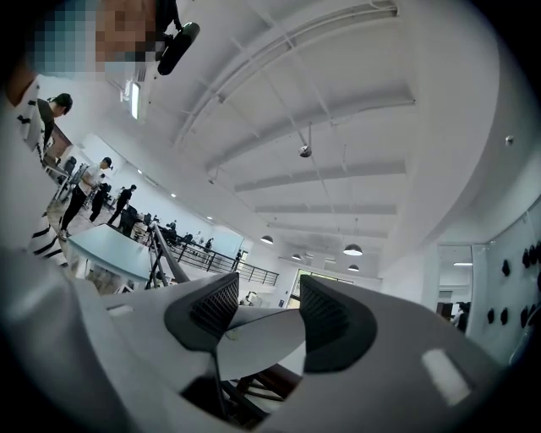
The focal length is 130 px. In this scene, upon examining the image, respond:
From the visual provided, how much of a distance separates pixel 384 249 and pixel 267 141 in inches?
240.07

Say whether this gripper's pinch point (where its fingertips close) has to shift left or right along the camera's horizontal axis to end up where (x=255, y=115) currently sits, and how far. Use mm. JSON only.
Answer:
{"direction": "left", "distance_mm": 246}

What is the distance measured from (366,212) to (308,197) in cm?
194.2

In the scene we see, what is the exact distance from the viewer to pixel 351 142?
2.123 m

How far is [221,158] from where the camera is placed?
3940 millimetres

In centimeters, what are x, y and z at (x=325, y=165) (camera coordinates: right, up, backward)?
(144.2, 117.0, -292.5)

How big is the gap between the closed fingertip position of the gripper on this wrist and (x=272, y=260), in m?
7.085

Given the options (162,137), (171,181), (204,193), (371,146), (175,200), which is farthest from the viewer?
(175,200)

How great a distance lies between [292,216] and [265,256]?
275.1 centimetres

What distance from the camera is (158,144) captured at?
128.38 inches

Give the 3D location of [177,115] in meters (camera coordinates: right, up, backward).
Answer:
(-2.309, 2.492, -2.413)

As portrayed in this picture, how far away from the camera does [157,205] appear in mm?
5260

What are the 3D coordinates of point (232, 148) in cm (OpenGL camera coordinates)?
(-100.5, 184.0, -339.9)

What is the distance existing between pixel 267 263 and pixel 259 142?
5.768 metres

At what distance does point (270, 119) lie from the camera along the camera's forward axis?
91.34 inches

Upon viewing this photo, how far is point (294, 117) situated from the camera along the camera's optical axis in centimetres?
211.1

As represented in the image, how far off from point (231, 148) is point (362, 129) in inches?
127.71

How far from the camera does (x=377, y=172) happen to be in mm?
2293

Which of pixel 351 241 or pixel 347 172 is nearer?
pixel 347 172

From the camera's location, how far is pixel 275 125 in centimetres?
242.0

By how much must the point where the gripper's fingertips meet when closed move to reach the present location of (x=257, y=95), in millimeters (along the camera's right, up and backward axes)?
(-184, 2201, -1753)

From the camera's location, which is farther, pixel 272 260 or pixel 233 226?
pixel 272 260

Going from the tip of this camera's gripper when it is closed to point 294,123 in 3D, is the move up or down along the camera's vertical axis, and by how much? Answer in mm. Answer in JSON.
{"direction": "up", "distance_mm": 1383}

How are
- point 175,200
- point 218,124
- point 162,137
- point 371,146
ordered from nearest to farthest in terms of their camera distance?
1. point 371,146
2. point 218,124
3. point 162,137
4. point 175,200

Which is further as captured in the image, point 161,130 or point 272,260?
point 272,260

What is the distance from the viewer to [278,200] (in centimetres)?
510.3

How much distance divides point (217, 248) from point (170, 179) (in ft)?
12.549
